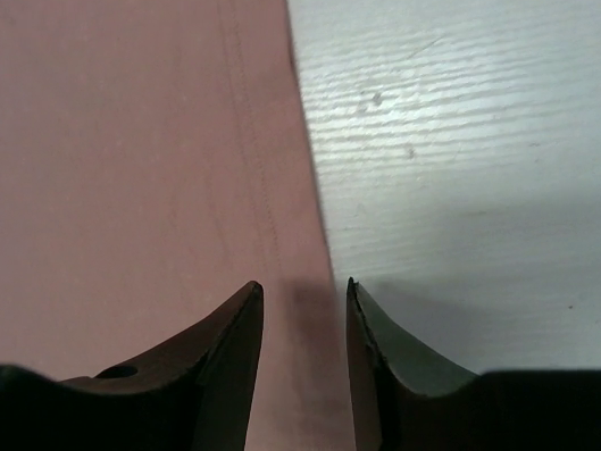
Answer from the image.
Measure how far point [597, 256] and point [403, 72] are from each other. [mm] 91
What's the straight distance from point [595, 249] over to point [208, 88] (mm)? 151
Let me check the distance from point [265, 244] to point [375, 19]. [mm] 91
